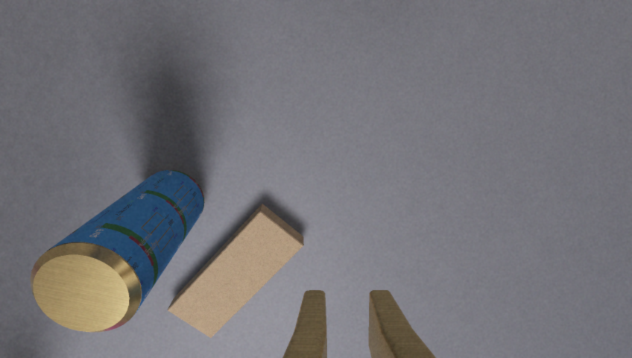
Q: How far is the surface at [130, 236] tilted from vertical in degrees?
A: 0 degrees
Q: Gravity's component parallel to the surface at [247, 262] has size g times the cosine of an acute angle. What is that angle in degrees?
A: 90 degrees
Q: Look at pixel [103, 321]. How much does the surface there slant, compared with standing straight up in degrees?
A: 90 degrees
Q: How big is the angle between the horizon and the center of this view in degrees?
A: 72 degrees
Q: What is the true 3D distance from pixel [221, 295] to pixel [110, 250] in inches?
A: 6.3 inches
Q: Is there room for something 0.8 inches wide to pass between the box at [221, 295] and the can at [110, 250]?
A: yes
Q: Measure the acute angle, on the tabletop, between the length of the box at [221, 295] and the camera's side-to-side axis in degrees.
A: 47 degrees
